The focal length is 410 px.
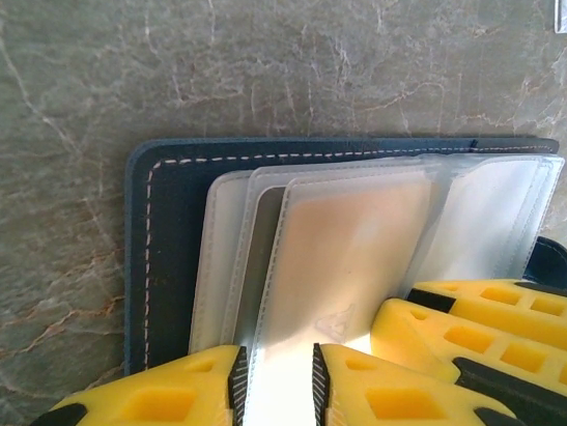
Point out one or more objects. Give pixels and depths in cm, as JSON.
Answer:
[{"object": "navy-blue book-style card holder", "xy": [169, 262], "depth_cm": 7.6}, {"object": "thin orange-tan plastic credit card", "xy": [350, 252], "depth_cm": 10.2}]

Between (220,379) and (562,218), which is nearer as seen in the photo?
(220,379)

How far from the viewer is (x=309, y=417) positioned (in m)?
0.122

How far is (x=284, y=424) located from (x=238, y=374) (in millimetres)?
42

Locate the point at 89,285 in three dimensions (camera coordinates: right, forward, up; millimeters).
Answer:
(-36, 74, -13)

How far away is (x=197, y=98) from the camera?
71 millimetres

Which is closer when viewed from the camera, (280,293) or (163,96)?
(163,96)

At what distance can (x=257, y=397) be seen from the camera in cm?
10.3

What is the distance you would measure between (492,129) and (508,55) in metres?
0.023

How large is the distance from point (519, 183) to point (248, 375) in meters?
0.115

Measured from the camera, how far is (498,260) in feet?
0.525

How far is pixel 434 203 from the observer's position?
11.7 cm

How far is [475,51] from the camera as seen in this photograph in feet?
0.367

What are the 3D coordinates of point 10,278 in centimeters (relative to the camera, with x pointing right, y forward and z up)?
(-4.5, 6.5, -1.1)

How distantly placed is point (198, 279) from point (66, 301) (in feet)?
0.078

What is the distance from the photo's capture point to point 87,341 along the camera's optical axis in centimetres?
7.8

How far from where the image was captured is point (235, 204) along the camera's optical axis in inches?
3.03

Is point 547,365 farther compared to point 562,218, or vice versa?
point 562,218
